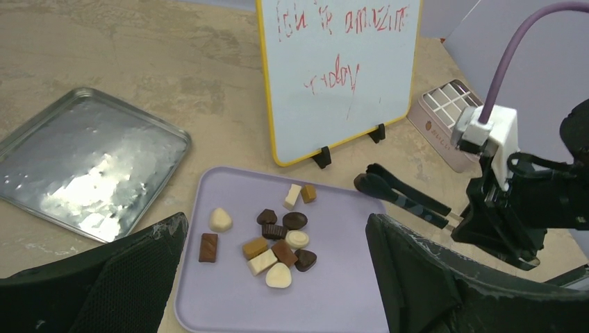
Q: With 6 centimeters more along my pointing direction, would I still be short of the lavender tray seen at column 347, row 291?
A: yep
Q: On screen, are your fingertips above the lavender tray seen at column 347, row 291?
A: Yep.
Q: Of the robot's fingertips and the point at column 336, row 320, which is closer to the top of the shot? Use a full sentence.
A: The robot's fingertips are nearer the top of the shot than the point at column 336, row 320.
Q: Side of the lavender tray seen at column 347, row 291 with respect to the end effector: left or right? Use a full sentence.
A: To reach the lavender tray seen at column 347, row 291, the hand has to go right.
